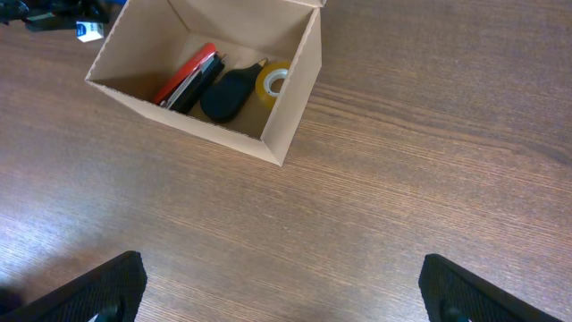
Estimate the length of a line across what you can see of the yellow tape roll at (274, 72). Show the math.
Physical size ≈ 4.9 cm
Edges: (262, 100), (277, 63)
Apparent size = √((277 - 262)² + (100 - 63)²) = 40 px
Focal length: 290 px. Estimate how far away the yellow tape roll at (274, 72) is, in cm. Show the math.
Depth = focal length × physical size / apparent size = 290 × 4.9 / 40 = 35.5 cm
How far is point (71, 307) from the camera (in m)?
0.064
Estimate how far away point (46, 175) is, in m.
0.379
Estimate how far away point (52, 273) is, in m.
0.350
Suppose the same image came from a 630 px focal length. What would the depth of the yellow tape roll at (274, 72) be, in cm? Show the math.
Depth = focal length × physical size / apparent size = 630 × 4.9 / 40 = 77.2 cm
